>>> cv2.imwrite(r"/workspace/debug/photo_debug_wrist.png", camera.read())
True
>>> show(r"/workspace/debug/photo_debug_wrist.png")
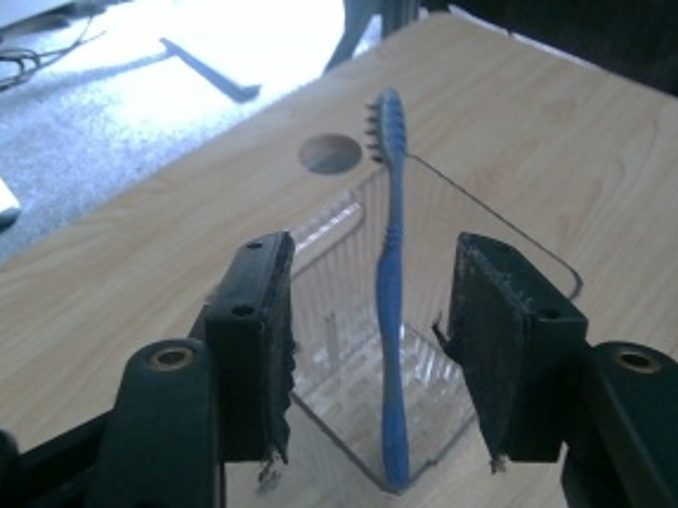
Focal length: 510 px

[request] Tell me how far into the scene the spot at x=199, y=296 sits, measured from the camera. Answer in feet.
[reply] About 1 ft
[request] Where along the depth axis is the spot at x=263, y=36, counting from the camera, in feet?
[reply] About 6 ft
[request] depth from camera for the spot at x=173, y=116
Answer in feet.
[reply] About 5 ft
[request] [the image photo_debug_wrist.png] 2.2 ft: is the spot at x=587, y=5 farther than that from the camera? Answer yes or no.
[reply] Yes
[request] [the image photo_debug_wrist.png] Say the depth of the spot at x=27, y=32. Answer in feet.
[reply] About 6 ft
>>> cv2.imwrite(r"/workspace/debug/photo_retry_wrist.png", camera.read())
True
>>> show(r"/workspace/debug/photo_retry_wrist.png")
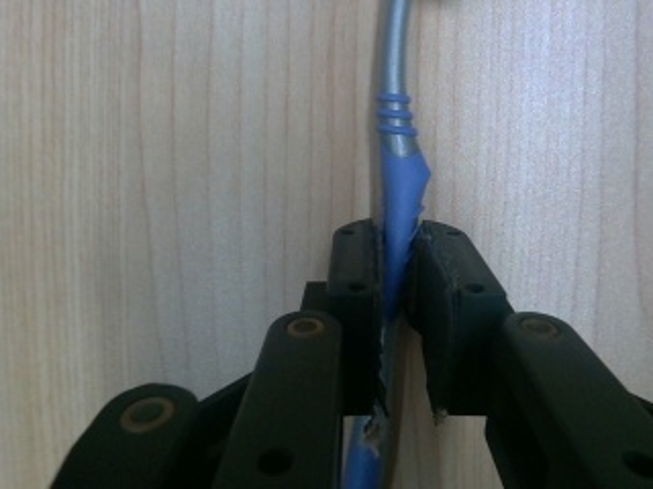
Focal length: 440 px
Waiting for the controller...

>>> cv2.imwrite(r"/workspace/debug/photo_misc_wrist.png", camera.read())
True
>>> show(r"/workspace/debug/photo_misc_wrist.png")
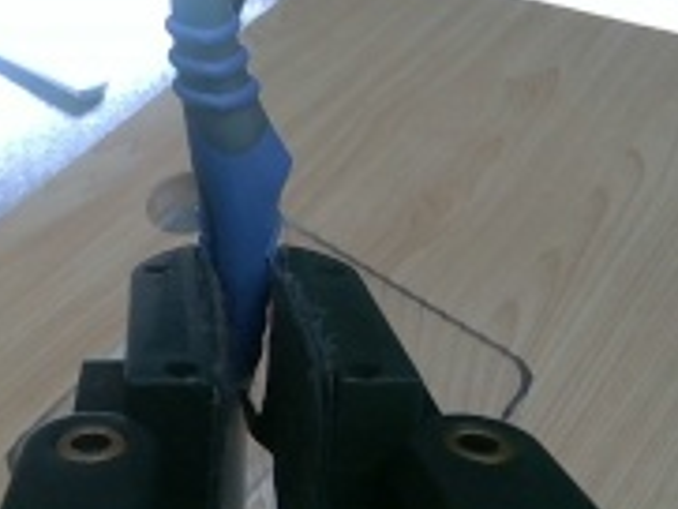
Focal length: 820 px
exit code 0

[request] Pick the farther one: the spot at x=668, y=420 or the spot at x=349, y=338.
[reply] The spot at x=668, y=420
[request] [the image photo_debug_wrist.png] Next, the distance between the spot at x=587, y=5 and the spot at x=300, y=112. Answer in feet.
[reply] About 4 ft
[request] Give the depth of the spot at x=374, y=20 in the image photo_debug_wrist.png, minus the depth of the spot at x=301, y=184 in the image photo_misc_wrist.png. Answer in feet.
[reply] 4 ft
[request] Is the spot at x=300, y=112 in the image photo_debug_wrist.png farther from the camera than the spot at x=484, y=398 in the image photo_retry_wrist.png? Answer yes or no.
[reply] Yes
